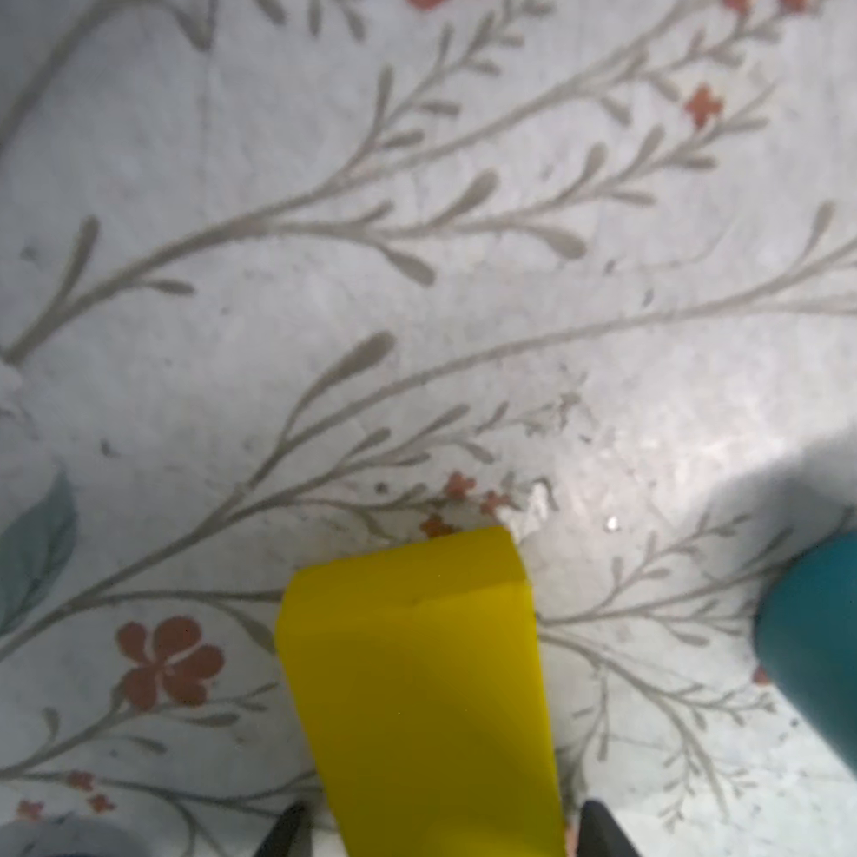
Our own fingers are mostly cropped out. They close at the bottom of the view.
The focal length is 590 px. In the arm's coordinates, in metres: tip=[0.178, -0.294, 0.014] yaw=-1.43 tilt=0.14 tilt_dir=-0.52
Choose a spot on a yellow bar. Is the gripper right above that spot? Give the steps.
Yellow bar: at (419, 748)
Where the gripper would land: (436, 843)
Gap right in the image ≈ -0.002 m
Gap up in the image ≈ 0.028 m
Image right, in the arm's axes = (cos(yaw), sin(yaw)) = (cos(-1.43), sin(-1.43)) = (0.140, -0.990)
Image up, in the arm's axes = (-sin(yaw), cos(yaw)) = (0.990, 0.140)
Move = gap right × image right + gap up × image up = -0.002 × (0.140, -0.990) + 0.028 × (0.990, 0.140) = (0.027, 0.006) m
New position = tip + move = (0.178, -0.294) + (0.027, 0.006) = (0.205, -0.288) m
Distance to move = √(0.027² + 0.006²) = 0.028 m
Lined up (within 0.02 m)? 0.028 ≥ 0.02, so no
